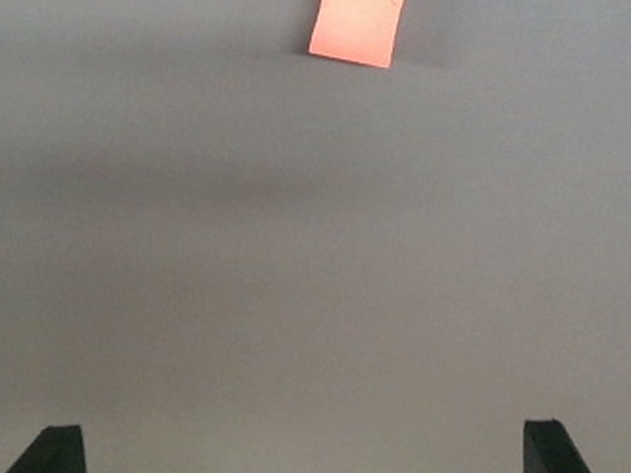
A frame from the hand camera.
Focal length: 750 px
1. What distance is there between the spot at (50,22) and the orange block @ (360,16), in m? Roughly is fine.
0.25
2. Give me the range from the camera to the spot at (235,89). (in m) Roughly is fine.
0.60
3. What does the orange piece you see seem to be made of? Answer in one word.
Paper
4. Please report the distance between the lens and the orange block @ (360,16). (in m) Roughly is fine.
0.52
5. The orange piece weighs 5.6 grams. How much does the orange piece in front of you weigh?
The orange piece weighs 5.6 grams.
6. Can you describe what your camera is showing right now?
I see a mostly bare greyish surface with an orange piece cut off by the top edge, and the dark tips of my gripper at the bottom corners.
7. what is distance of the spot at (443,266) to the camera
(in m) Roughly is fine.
0.64
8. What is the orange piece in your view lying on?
The orange piece is lying on a plain greyish surface.
